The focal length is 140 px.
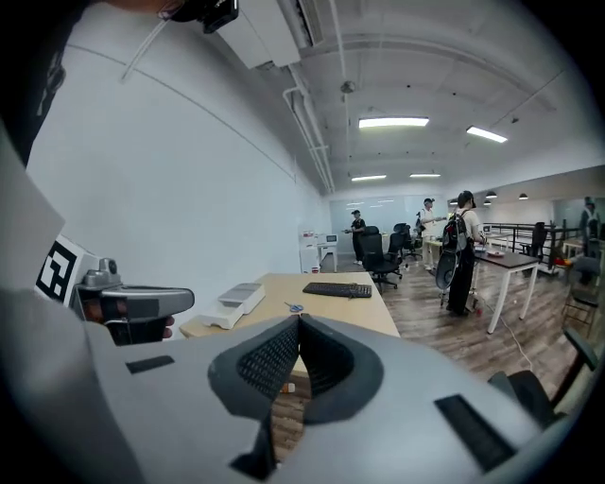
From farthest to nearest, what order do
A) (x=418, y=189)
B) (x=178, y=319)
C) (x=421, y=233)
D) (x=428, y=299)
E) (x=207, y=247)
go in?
(x=418, y=189), (x=421, y=233), (x=428, y=299), (x=207, y=247), (x=178, y=319)

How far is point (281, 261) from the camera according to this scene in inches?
70.60

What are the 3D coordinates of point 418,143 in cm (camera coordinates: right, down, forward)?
(344.5, -299.1, 300.7)

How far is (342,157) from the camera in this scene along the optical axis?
4.38m

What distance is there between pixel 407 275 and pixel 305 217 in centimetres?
257.2

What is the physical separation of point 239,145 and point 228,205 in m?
0.61

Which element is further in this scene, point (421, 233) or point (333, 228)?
point (333, 228)

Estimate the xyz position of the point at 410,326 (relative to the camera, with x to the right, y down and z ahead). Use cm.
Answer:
(122.0, 92.8, 124.4)

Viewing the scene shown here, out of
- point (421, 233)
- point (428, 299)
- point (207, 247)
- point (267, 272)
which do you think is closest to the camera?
point (207, 247)

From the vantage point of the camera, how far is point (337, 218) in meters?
5.32

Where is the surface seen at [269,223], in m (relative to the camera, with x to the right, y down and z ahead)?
(-0.362, -0.230, 1.579)

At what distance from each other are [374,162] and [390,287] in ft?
14.88

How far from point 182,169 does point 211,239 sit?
1.491 feet

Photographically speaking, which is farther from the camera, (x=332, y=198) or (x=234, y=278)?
(x=332, y=198)

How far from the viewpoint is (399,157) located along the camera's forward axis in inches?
161.18

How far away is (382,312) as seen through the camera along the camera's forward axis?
581 millimetres

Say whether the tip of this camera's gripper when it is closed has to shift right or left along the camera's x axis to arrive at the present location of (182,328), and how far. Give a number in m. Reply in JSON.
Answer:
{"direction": "left", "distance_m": 0.585}

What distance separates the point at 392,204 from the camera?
4636 millimetres

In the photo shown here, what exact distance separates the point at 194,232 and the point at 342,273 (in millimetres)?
1150

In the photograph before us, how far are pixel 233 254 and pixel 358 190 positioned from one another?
5.19 m

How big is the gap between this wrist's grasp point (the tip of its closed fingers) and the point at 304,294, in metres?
0.83

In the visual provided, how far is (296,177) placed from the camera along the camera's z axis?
2591 mm

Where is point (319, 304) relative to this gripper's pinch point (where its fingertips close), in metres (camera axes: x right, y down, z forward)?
(0.105, 0.279, 0.634)

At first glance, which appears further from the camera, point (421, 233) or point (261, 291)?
point (421, 233)

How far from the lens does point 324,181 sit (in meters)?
4.09

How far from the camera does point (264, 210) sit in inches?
57.76

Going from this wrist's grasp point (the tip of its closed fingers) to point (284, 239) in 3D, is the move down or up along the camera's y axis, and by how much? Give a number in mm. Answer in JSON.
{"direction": "up", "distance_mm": 112}
